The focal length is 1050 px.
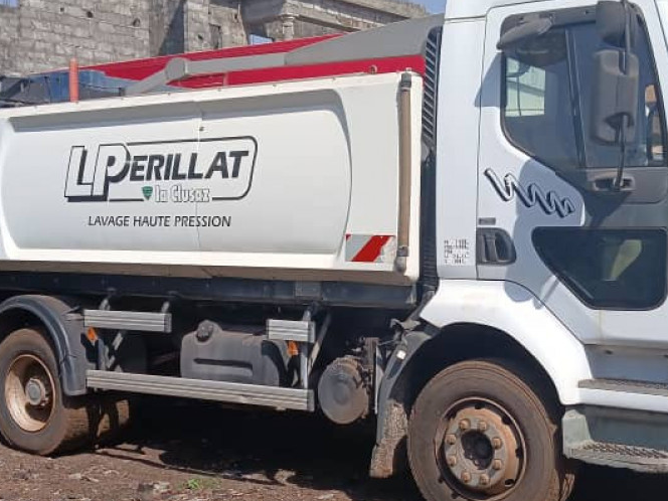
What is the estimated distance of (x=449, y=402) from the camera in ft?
18.1

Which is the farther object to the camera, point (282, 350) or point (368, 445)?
point (368, 445)

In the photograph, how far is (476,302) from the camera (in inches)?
214

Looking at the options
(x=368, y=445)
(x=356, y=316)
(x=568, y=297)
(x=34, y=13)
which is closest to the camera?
(x=568, y=297)

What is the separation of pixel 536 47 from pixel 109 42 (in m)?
19.4

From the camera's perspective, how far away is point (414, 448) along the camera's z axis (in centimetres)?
565

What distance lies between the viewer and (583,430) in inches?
202

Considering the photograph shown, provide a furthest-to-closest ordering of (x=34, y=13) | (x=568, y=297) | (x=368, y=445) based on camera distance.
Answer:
(x=34, y=13) → (x=368, y=445) → (x=568, y=297)

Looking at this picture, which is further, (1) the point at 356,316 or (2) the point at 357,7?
(2) the point at 357,7

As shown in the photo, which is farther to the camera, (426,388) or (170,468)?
(170,468)

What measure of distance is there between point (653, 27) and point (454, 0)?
3.77ft

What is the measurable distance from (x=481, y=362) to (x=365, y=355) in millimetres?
791

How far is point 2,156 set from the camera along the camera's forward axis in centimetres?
775

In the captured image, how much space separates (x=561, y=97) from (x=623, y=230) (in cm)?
74

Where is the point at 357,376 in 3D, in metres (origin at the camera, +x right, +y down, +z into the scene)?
(0.13, 0.71, 5.94)

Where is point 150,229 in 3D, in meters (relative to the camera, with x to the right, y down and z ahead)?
(-1.17, -0.13, 6.84)

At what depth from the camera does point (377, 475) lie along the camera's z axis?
5761 millimetres

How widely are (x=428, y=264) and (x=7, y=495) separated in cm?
305

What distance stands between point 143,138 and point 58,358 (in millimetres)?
1717

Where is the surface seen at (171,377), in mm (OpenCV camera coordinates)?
(-1059, 834, 6955)

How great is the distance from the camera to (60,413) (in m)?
7.52

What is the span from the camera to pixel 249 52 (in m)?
8.91

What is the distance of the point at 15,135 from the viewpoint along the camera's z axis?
7.70 m
